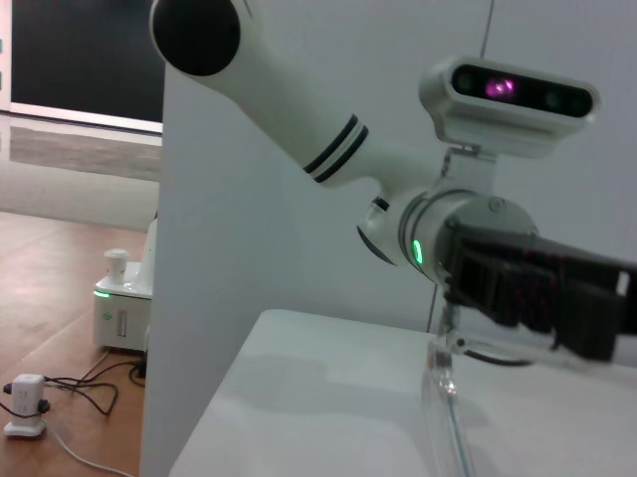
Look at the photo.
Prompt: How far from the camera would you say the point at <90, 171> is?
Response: 4238 mm

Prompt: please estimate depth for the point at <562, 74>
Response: 720 mm

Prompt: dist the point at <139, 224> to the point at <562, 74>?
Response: 2929 mm

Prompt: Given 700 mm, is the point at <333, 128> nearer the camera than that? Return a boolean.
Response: true

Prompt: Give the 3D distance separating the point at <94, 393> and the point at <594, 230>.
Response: 1445 mm

